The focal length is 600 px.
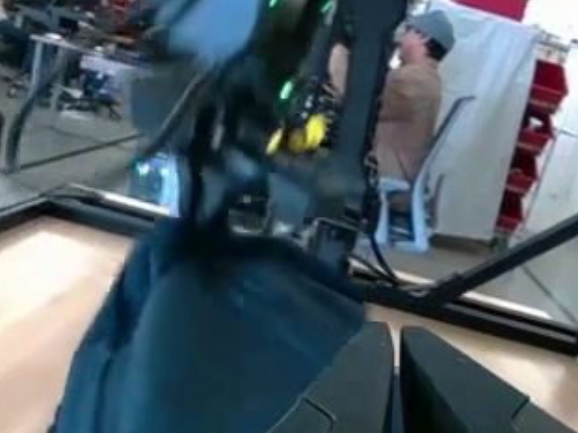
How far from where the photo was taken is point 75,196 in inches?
32.02

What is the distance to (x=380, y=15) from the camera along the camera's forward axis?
58.2 centimetres

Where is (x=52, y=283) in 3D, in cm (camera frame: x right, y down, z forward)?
(-22.4, 6.5, 59.1)

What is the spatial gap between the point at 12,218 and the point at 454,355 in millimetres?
705

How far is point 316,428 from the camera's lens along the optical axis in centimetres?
6.5

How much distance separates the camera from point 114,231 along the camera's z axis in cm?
77.6

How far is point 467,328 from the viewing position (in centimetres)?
76.0

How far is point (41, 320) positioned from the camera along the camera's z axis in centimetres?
51.3

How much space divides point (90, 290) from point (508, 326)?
510 millimetres

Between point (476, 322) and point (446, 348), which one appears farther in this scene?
point (476, 322)

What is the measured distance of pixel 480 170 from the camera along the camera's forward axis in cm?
346.1

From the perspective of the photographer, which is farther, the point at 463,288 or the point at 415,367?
the point at 463,288

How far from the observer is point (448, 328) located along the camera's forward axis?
29.46 inches

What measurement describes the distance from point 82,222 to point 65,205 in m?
0.031

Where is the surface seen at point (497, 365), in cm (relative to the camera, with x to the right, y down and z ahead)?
(23.9, 17.1, 66.7)
